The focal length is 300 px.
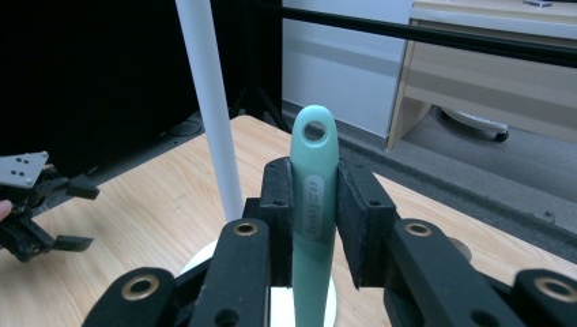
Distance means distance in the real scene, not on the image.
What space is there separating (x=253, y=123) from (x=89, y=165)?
45.21 inches

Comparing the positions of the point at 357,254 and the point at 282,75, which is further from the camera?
the point at 282,75

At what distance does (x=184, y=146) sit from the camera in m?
0.662

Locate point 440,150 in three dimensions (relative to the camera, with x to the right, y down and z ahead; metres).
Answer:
(0.847, -0.070, 1.639)

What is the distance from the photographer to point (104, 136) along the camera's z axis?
1450mm

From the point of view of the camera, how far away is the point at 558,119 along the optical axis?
1.101 m

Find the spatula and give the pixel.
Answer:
(313, 198)

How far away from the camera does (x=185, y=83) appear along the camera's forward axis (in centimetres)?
170.6

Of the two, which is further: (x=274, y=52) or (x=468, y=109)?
(x=274, y=52)

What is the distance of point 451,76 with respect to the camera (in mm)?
1282

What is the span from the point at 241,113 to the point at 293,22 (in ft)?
1.972

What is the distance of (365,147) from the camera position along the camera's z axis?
66.09 inches

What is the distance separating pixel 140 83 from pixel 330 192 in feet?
5.365

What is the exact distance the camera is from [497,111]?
4.017 ft

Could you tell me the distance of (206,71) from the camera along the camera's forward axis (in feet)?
0.581

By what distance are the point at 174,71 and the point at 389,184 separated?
1.449 meters

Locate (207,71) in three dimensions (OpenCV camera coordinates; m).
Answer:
(-0.048, -0.055, 0.177)

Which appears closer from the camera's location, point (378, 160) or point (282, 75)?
point (378, 160)
